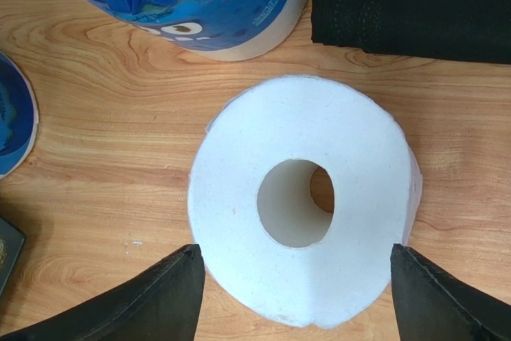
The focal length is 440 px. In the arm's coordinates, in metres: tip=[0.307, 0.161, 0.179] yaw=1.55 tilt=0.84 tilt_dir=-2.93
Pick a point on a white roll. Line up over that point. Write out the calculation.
White roll: pixel (297, 258)
Where the gripper would land: (323, 234)
Offset right in the image ≈ -0.012 m
Offset up in the image ≈ -0.011 m
Image right, in the arm's axes = (cos(yaw), sin(yaw)) = (cos(1.55), sin(1.55)) = (0.021, 1.000)
Image up, in the arm's axes = (-sin(yaw), cos(yaw)) = (-1.000, 0.021)
Move = offset right × image right + offset up × image up = -0.012 × (0.021, 1.000) + (-0.011) × (-1.000, 0.021) = (0.011, -0.012) m
New position = tip + move = (0.307, 0.161) + (0.011, -0.012) = (0.318, 0.149) m
Length of the move = √(0.011² + (-0.012)²) = 0.016 m
Already lined up (within 0.02 m)? 0.016 < 0.02, so yes
